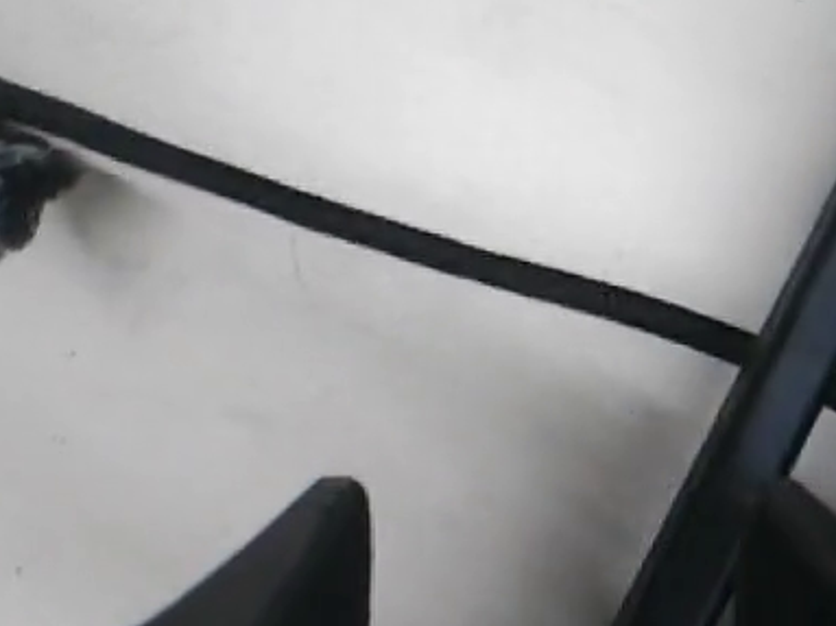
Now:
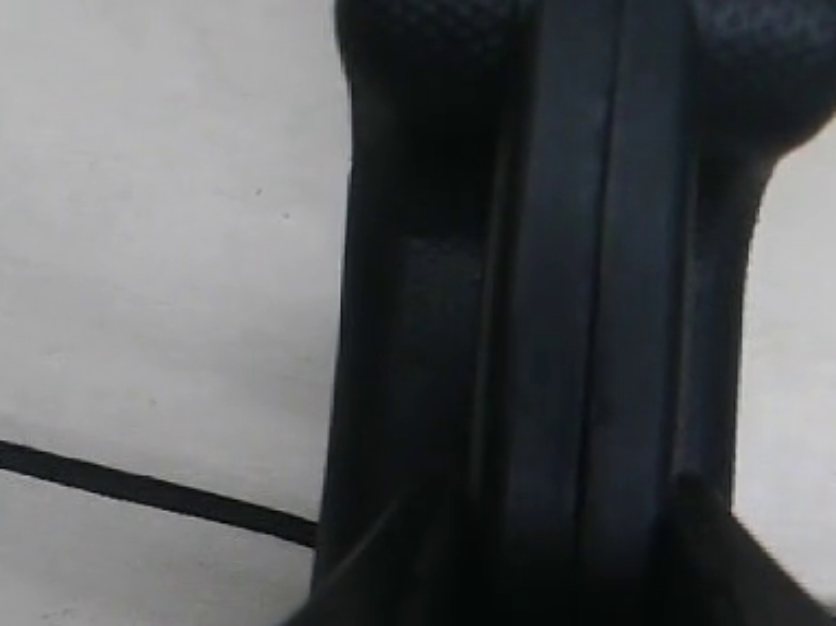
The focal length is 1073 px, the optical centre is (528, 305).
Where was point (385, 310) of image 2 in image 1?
moved
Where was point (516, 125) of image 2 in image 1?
moved
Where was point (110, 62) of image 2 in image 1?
out of view
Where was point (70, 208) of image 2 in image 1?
out of view
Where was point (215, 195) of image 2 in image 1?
out of view
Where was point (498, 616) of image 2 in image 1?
moved
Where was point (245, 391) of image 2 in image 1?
out of view
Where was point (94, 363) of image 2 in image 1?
out of view
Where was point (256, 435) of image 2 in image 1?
out of view
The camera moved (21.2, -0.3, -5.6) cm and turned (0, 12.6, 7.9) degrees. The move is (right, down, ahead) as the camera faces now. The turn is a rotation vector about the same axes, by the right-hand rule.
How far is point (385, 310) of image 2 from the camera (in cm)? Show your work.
In image 1: it moved, so can't triangulate
Depth by eye ≈ 13.8 cm
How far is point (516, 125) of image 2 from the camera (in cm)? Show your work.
In image 1: it moved, so can't triangulate
Depth by eye ≈ 10.9 cm
